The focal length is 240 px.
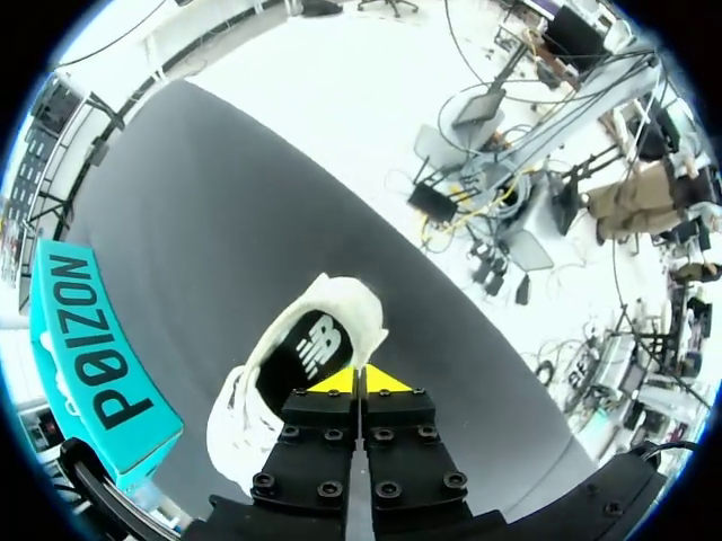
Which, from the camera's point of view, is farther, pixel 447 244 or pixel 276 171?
pixel 447 244

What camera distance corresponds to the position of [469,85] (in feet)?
3.82

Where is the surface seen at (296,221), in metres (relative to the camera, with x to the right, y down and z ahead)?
(-0.074, -0.062, 0.256)

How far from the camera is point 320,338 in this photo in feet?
0.66

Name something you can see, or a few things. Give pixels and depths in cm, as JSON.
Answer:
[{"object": "black insole", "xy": [304, 351], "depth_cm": 19.4}]

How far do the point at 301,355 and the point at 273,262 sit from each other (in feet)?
0.37

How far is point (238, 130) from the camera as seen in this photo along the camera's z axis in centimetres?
26.3

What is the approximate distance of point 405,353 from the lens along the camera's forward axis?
0.816ft

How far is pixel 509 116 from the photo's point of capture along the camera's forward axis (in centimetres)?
115.8

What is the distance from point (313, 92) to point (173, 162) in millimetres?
1256

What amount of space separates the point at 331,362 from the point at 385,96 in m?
1.48

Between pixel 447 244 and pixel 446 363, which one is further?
pixel 447 244

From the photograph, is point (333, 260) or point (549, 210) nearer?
point (333, 260)

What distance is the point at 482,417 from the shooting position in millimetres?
245

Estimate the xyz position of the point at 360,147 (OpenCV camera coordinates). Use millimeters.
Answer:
(-6, -643, 1056)

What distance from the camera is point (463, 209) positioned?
0.93 m

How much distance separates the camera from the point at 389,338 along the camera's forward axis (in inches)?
9.84

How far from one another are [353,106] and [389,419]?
143.9cm
